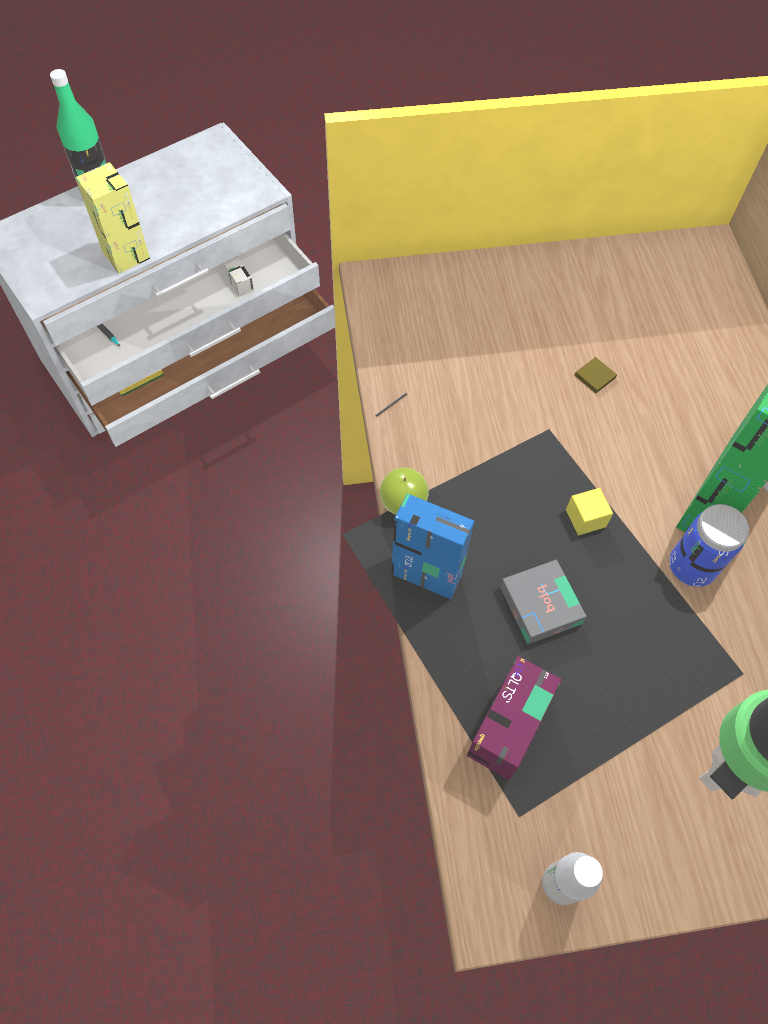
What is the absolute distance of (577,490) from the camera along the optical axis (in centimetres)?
127.6

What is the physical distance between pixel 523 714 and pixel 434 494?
0.36 metres

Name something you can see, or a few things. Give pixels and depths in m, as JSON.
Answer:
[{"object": "box", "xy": [514, 718], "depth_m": 1.041}, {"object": "jar", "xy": [709, 545], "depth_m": 1.110}]

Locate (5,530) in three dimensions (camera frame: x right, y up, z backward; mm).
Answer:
(-902, -44, -2075)

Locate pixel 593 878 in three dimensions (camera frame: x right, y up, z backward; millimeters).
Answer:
(217, -380, -904)

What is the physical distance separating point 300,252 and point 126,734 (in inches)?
45.72

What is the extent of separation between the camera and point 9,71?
2858 mm

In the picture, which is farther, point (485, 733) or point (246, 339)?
point (246, 339)

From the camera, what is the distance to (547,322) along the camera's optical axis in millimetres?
1425

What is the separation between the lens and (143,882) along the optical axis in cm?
172.0

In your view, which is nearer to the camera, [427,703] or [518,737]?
[518,737]

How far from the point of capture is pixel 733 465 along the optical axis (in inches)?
42.61

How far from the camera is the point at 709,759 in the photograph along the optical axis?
1098 mm

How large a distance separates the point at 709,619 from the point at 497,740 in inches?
14.52

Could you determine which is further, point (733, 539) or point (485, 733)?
point (733, 539)

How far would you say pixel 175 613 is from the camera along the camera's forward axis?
1.98m

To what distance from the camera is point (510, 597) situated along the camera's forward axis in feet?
3.84

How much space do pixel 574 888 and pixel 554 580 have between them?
0.40 meters
